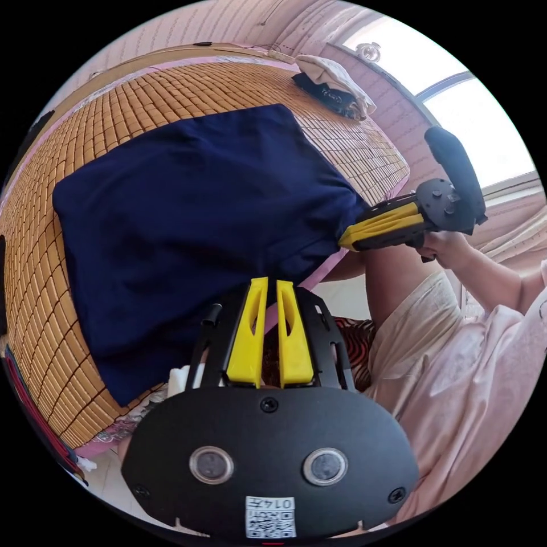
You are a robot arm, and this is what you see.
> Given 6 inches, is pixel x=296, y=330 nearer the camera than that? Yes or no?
Yes.
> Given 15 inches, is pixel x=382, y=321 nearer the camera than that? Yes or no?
Yes.
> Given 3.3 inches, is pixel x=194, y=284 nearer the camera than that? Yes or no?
No.
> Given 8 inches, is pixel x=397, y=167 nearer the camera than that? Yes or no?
No.
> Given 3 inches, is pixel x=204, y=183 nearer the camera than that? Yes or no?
No.
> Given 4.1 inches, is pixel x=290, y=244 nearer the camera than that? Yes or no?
No.
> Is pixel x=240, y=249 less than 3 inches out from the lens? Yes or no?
No.
